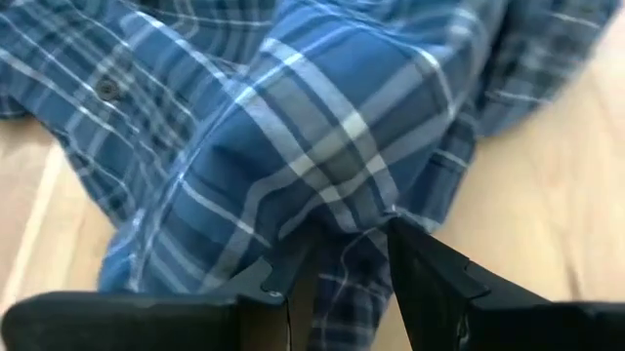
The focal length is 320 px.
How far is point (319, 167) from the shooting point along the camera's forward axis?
90mm

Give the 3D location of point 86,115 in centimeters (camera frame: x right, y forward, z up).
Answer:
(-15.6, 21.4, 4.3)

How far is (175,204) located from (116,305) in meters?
0.066

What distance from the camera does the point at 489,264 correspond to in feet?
0.514

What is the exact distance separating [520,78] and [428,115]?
107 millimetres

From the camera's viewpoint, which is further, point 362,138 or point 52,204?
point 52,204

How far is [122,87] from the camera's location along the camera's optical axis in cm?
21.2

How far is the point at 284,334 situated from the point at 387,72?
0.235ft

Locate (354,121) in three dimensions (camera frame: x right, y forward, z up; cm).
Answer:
(1.1, 8.9, 1.6)

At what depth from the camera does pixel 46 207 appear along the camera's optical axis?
0.222 metres

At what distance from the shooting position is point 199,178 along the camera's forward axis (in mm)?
94

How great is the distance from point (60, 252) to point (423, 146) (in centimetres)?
23.6

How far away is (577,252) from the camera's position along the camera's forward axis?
0.151m

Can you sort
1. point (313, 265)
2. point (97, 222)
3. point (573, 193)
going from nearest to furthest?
point (313, 265) → point (573, 193) → point (97, 222)

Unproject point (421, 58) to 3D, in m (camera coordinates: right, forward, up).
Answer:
(0.031, 0.091, 0.035)

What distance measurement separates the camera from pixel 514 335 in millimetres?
45

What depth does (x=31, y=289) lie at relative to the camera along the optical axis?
20.0 cm

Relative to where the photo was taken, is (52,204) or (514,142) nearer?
(514,142)

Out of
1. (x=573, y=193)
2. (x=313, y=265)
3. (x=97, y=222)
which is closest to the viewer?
(x=313, y=265)

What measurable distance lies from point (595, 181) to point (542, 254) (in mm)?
49

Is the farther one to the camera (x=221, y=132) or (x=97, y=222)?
(x=97, y=222)

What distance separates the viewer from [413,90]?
0.299ft

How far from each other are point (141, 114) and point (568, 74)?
252mm
